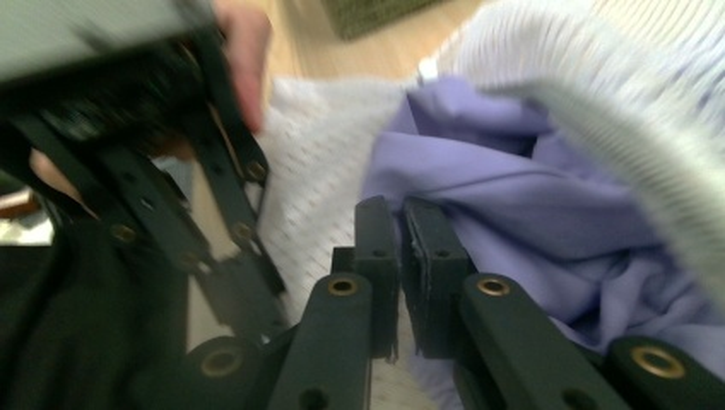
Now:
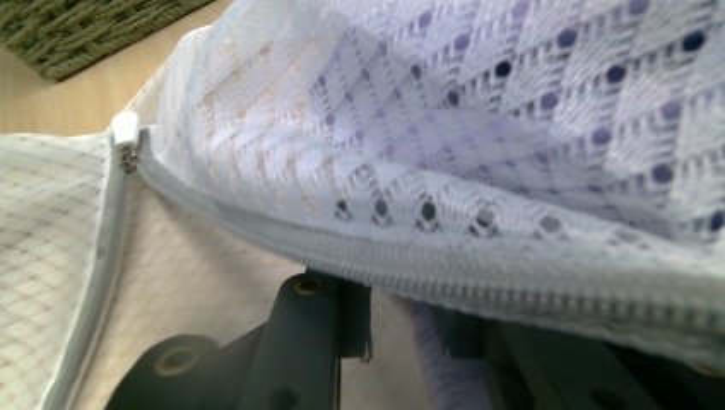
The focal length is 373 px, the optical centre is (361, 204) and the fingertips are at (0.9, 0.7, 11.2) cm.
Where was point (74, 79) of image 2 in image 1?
[362, 41]
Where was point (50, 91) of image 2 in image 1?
[343, 48]
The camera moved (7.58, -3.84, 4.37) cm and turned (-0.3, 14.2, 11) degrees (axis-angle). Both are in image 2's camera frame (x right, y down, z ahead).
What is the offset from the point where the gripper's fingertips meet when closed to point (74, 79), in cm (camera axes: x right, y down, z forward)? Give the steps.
Same point in image 1: (362, 41)
Lens distortion: small
Without the rotation = (362, 41) rotated by (0.3, -14.2, -11) degrees = (235, 44)
Shift in x = 235 - 74 = 161 px
Pixels from centre = 235 - 361 = -126 px
Depth = (focal length * move right - pixels from centre * move ahead) / shift = (373 * 7.58 - (-126) * 4.37) / 161 = (2827.34 - (-550.62)) / 161 = 3377.96 / 161 = 21.0 cm
Right of the camera: about -16.4 cm
Down from the camera: about -7.1 cm
From the fingertips = (right, down, depth) - fingertips = (-16.4, -7.1, 21.0) - (0.9, 0.7, 11.2) = (-17.3, -7.8, 9.8) cm
Would the fingertips close on that exact spot? no
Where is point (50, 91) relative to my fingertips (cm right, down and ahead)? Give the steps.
Same point in image 1: (343, 48)
Lens distortion: small
Without the rotation = (343, 48) rotated by (0.3, -14.2, -11) degrees = (216, 53)
Shift in x = 216 - 50 = 166 px
Pixels from centre = 216 - 361 = -145 px
Depth = (focal length * move right - pixels from centre * move ahead) / shift = (373 * 7.58 - (-145) * 4.37) / 166 = (2827.34 - (-633.65)) / 166 = 3460.99 / 166 = 20.8 cm
Right of the camera: about -17.6 cm
Down from the camera: about -6.4 cm
From the fingertips = (right, down, depth) - fingertips = (-17.6, -6.4, 20.8) - (0.9, 0.7, 11.2) = (-18.5, -7.1, 9.6) cm
Would the fingertips close on that exact spot? no
